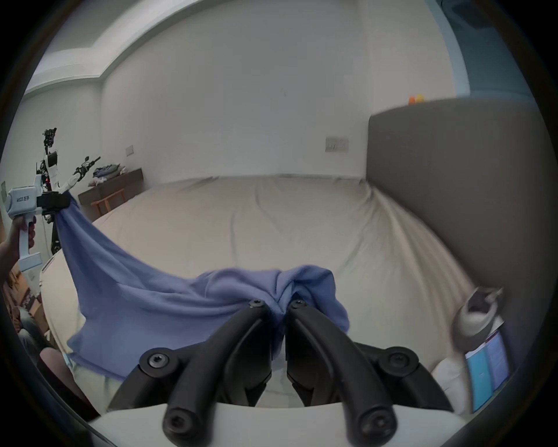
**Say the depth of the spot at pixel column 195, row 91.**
97.6 centimeters

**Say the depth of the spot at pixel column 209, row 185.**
113.2 centimeters

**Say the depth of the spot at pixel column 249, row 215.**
64.9 centimeters

